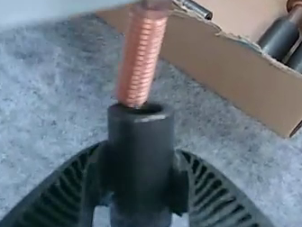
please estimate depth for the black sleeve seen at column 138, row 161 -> 11.2cm
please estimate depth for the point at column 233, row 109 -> 22.2cm
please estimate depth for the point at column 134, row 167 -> 11.3cm
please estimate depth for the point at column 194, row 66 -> 22.0cm
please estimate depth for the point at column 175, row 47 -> 21.7cm
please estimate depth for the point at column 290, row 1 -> 24.9cm
